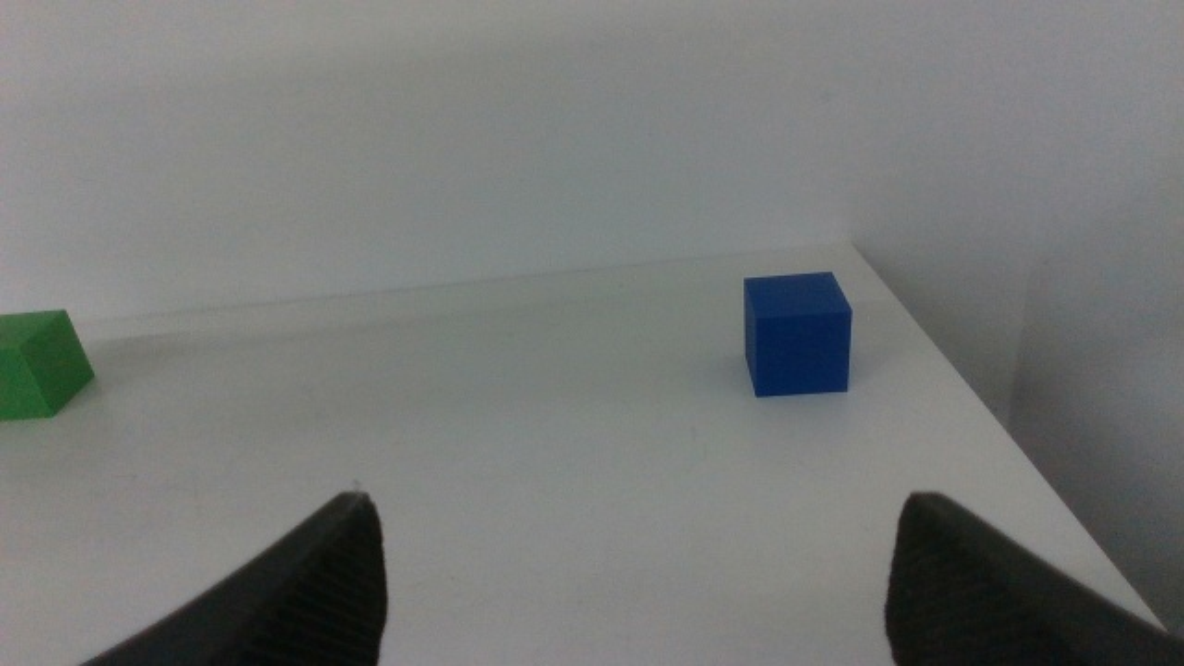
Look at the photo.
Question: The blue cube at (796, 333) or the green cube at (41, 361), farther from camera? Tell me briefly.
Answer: The farther one is the green cube.

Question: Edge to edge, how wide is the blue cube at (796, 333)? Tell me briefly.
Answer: Around 55 mm across.

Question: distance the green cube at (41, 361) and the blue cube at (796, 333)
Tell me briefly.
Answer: The distance is about 459 mm.

